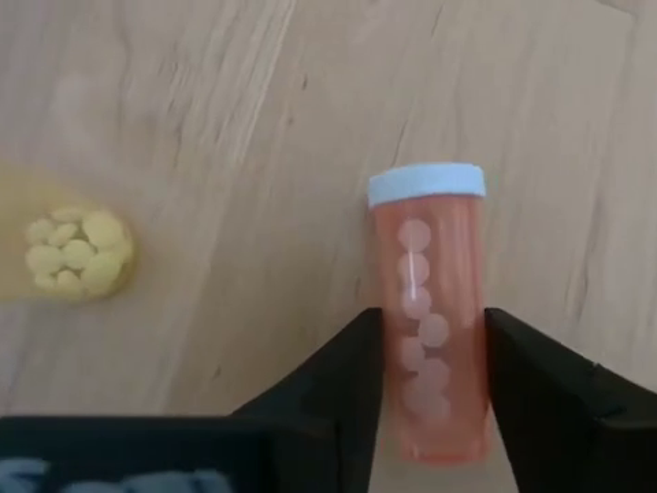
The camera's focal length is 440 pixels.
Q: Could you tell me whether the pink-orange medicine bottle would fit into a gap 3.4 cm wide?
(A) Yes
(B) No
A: A
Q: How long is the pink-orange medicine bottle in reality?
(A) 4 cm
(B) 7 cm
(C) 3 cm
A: B
